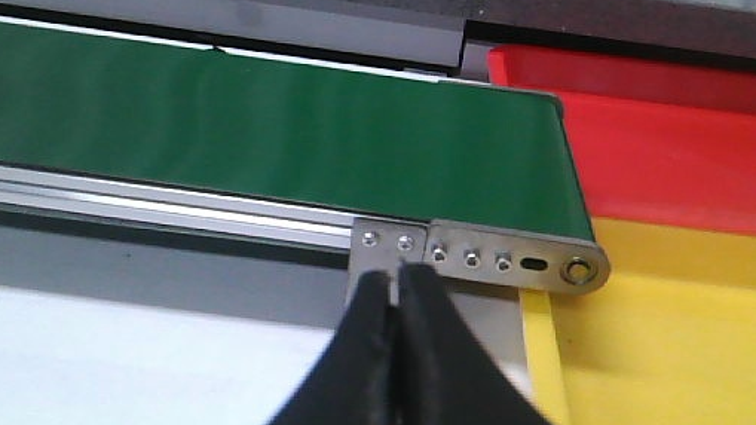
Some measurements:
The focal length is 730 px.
What is the current distance between the fingertips and the green conveyor belt (centimeters)?
=> Approximately 33.7 centimetres.
Determine if the end effector, advanced 30 centimetres along its pointing direction, would still be short of the yellow tray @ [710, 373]. True or false?
=> False
How far do I shift left or right to line up with the yellow tray (centimeters)?
=> Looks like 14.9 centimetres to the right.
